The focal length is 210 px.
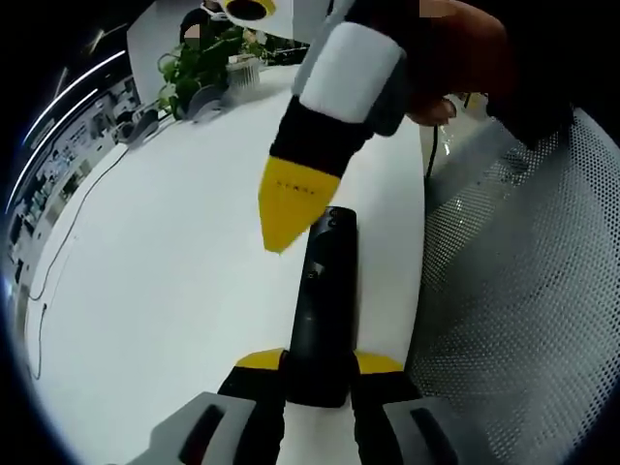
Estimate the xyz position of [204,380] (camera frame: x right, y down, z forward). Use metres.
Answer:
(-0.083, 0.096, 0.107)

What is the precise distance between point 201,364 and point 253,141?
29.3cm

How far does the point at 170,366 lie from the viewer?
0.109 meters

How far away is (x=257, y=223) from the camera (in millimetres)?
182

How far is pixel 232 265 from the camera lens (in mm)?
158

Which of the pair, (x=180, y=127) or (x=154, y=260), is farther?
(x=180, y=127)

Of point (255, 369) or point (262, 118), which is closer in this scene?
point (255, 369)

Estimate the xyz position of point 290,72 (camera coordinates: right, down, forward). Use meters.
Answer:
(-0.137, -0.813, 0.684)

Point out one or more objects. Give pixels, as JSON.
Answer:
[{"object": "mesh chair", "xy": [523, 320]}]

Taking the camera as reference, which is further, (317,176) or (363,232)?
(363,232)

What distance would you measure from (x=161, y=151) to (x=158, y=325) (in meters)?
0.375

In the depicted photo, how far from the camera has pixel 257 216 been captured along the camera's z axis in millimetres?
187

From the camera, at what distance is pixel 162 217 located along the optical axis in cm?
19.2

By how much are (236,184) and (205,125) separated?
28.2cm

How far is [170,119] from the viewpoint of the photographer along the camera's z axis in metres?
0.442

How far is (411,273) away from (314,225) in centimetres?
8.5

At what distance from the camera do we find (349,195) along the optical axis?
20.0cm

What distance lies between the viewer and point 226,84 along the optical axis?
36.4cm
